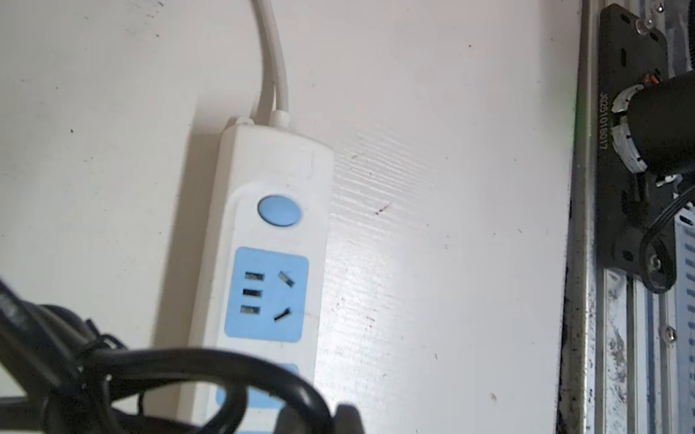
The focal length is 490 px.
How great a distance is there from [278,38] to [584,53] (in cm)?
25.7

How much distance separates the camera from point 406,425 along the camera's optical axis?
26.7 cm

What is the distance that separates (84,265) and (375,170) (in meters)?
0.151

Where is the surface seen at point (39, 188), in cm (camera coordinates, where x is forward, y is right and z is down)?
(19.6, -12.8, -1.2)

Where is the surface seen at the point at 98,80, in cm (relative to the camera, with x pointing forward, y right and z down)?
(21.0, -11.3, -5.8)

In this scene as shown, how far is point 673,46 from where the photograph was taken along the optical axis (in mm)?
424

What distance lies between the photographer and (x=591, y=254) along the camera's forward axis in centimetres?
34.6

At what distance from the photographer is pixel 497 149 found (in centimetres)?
32.1

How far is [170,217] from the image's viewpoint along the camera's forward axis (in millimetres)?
220

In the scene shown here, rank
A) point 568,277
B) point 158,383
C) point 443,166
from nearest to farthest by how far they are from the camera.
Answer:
point 158,383 → point 443,166 → point 568,277

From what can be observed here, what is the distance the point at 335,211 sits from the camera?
10.25 inches

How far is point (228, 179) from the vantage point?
20.9cm

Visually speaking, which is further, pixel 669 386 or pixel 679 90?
pixel 669 386

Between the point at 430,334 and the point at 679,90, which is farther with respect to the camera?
the point at 679,90

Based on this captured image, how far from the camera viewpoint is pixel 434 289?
285mm

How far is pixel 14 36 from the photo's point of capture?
0.642ft

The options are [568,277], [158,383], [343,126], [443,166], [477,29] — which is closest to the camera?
[158,383]

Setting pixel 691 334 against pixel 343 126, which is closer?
pixel 343 126

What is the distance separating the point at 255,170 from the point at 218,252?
3.6 cm

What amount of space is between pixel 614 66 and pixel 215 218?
0.327 meters

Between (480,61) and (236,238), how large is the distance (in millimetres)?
208

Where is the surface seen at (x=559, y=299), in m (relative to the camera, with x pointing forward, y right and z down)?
(0.330, 0.133, 0.047)
